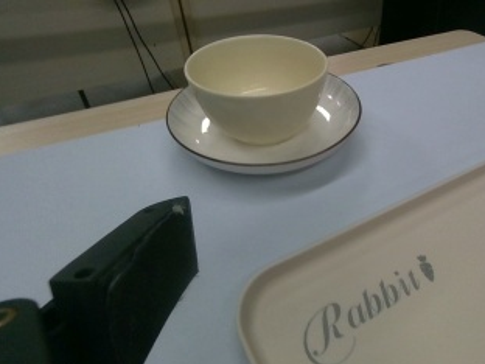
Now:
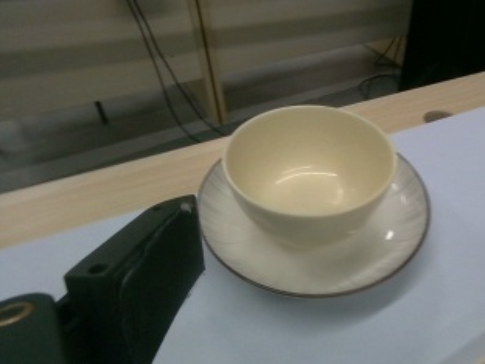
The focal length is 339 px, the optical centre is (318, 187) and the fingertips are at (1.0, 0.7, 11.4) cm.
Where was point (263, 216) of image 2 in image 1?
[220, 108]
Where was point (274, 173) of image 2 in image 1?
[234, 87]
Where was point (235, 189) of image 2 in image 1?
[195, 84]
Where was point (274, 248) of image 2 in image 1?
[233, 149]
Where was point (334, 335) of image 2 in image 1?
[285, 201]
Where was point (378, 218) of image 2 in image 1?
[320, 124]
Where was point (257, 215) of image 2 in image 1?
[215, 109]
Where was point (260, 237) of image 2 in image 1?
[223, 142]
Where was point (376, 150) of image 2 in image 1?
[314, 62]
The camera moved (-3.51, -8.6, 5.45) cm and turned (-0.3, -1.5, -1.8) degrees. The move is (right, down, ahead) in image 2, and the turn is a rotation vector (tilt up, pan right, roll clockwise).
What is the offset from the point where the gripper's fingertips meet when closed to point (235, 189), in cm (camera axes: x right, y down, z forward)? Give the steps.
Match in image 1: (195, 84)
Lens distortion: small
With the camera's turn undone = (195, 84) rotated by (0.3, 1.5, 1.8) degrees = (208, 79)
Shift in y = 79 − 189 = -110 px
Pixels from centre = 79 − 187 = -108 px
Depth = (focal length × move down − pixels from centre × move ahead) / shift = (339 × (-8.6) − (-108) × 5.45) / (-110) = (-2915.4 − (-588.6)) / (-110) = -2326.8 / (-110) = 21.2 cm
Right of the camera = (x − centre x) × depth / focal length = (235 − 318) × 21.2 / 339 = -5.2 cm
Down from the camera = (y − centre y) × depth / focal length = (189 − 187) × 21.2 / 339 = 0.1 cm
Offset = (right, down, depth) − fingertips = (-5.2, 0.1, 21.2) − (1.0, 0.7, 11.4) = (-6.2, -0.6, 9.8) cm
Would the fingertips close on that exact spot? no
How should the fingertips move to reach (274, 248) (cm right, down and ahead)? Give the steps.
Match in image 1: (233, 149)
Lens distortion: small
With the camera's turn undone = (233, 149) rotated by (0.3, 1.5, 1.8) degrees = (244, 145)
Shift in y = 145 − 248 = -103 px
Pixels from centre = 145 − 187 = -42 px
Depth = (focal length × move down − pixels from centre × move ahead) / shift = (339 × (-8.6) − (-42) × 5.45) / (-103) = (-2915.4 − (-228.9)) / (-103) = -2686.5 / (-103) = 26.1 cm
Right of the camera = (x − centre x) × depth / focal length = (274 − 318) × 26.1 / 339 = -3.4 cm
Down from the camera = (y − centre y) × depth / focal length = (248 − 187) × 26.1 / 339 = 4.7 cm
Offset = (right, down, depth) − fingertips = (-3.4, 4.7, 26.1) − (1.0, 0.7, 11.4) = (-4.4, 4.0, 14.7) cm
Would the fingertips close on that exact spot? no
